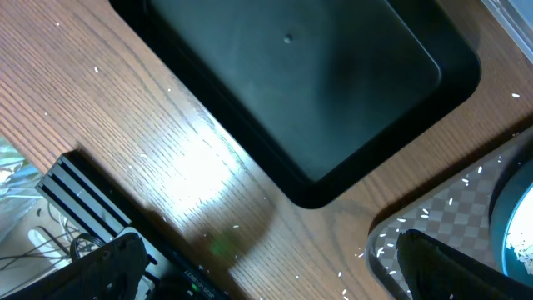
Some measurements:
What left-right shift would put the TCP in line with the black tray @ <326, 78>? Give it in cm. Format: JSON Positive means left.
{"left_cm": -5.5}
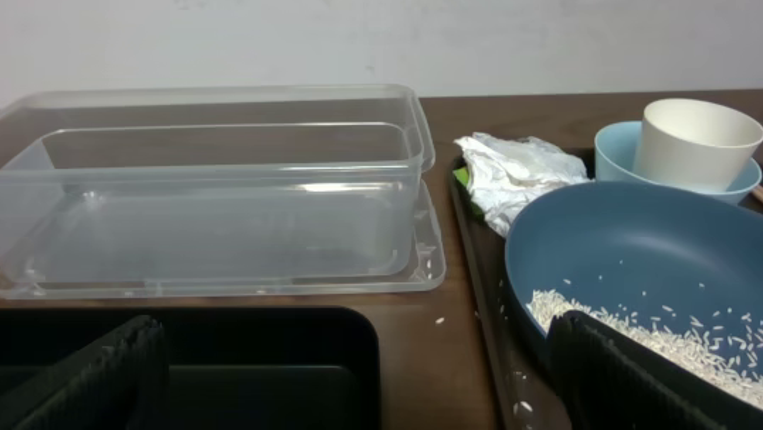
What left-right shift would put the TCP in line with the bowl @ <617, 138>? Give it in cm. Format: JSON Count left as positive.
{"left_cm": -23.0}
